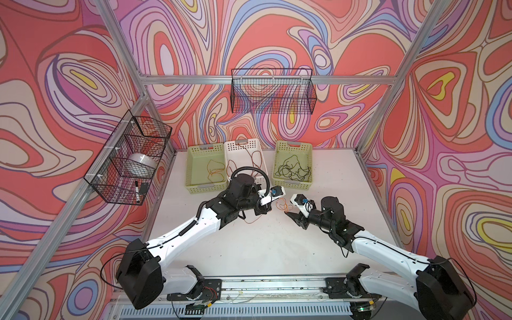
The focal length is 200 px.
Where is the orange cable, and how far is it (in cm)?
(216, 173), 109.7 cm
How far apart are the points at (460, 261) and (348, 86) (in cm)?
83.2
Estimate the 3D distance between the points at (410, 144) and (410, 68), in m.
0.34
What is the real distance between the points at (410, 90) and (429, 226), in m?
0.59
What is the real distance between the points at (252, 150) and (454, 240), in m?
0.96
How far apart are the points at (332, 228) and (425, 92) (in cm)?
68.5
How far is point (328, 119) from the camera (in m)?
1.14
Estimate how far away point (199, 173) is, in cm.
109.8
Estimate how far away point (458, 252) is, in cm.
65.7
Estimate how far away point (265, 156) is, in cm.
124.1
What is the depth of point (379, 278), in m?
0.59
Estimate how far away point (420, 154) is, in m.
0.81
